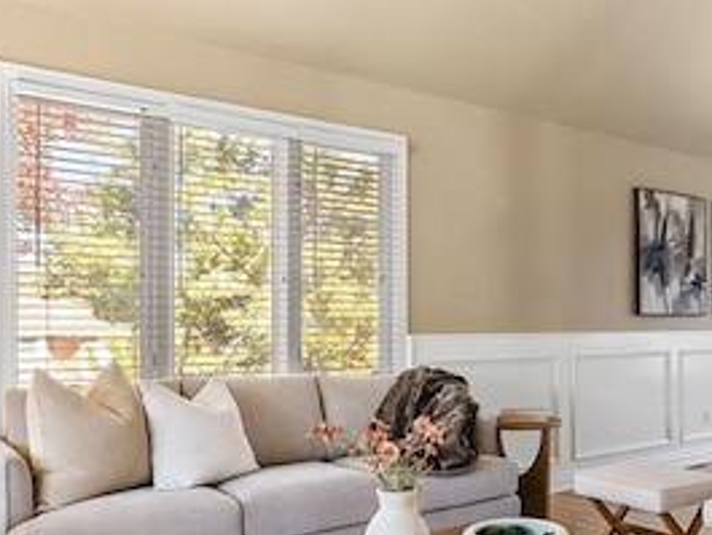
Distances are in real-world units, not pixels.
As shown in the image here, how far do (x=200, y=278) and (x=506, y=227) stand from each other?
1.96 m

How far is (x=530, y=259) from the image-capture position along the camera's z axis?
500 cm

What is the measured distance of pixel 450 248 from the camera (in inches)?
186

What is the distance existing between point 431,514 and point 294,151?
6.70ft

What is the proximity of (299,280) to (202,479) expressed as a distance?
137cm

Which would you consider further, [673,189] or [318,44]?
[673,189]

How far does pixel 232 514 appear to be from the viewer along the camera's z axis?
297cm

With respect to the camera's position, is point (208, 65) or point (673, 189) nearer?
point (208, 65)

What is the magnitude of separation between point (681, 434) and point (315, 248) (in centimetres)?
326

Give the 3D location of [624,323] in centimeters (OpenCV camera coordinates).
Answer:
(197, 41, 539)

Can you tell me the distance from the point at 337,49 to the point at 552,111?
5.14 feet

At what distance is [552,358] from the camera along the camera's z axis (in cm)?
501

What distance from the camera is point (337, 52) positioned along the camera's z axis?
168 inches

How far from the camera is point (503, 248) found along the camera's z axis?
16.1ft

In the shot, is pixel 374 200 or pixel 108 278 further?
pixel 374 200

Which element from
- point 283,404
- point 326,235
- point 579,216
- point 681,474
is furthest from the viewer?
point 579,216

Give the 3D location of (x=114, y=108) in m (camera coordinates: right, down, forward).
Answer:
(-1.04, -0.71, 3.90)

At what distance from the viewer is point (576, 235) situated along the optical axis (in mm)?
5205

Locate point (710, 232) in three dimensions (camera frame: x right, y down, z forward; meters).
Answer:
(2.89, -0.29, 5.91)

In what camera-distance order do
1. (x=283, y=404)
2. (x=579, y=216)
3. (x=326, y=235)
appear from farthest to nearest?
1. (x=579, y=216)
2. (x=326, y=235)
3. (x=283, y=404)

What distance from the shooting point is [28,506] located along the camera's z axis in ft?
9.38

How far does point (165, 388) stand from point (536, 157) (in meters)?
2.84

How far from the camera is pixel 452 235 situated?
473cm
